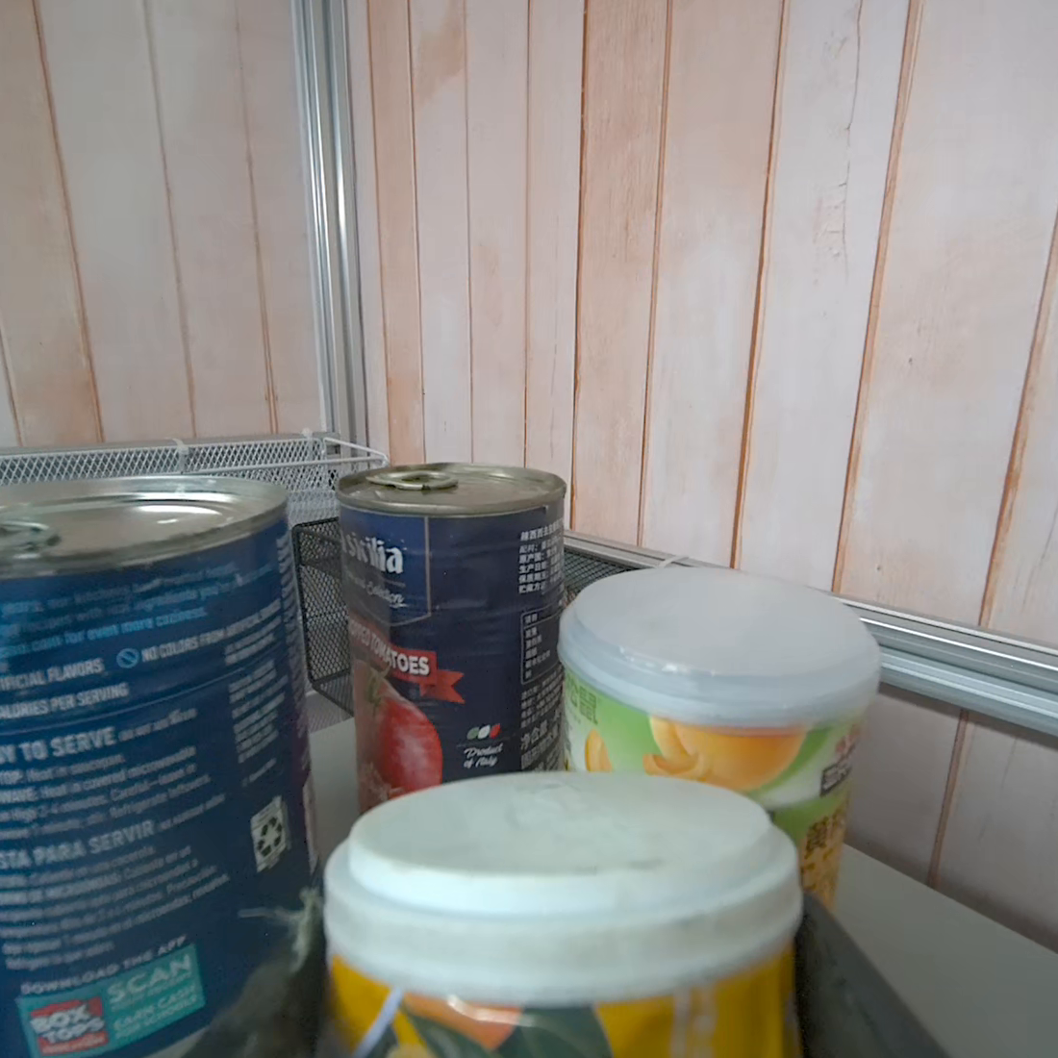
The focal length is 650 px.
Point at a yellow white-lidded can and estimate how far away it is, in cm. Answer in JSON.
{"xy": [561, 919], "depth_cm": 6.6}
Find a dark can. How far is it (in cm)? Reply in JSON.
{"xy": [67, 631], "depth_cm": 11.4}
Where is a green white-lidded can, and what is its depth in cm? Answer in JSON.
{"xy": [721, 667], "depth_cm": 13.2}
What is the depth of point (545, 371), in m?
0.50
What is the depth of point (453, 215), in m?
0.54
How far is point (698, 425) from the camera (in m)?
0.42
